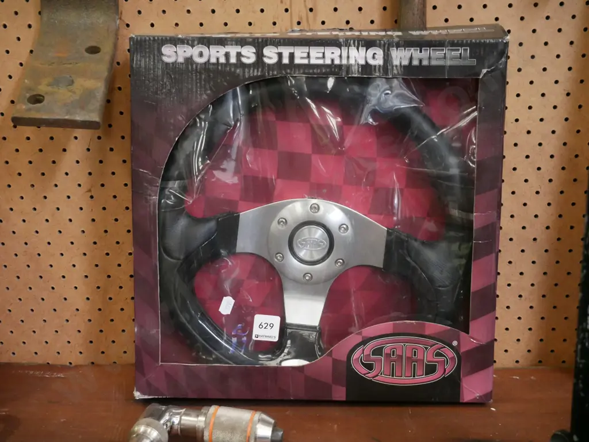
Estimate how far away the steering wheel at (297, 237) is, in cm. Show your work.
Opposite edges: (158, 220), (473, 220)
Physical span ≈ 34.0 cm
Span in the image = 473 - 158 = 315 px
Focal length ≈ 680 px
Depth = focal length * physical span / span in the image = 680 * 34.0 / 315 = 73.4 cm
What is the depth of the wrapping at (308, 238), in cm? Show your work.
Opposite edges: (157, 221), (474, 221)
Physical span ≈ 34.1 cm
Span in the image = 474 - 157 = 317 px
Depth = focal length * physical span / span in the image = 680 * 34.1 / 317 = 73.1 cm
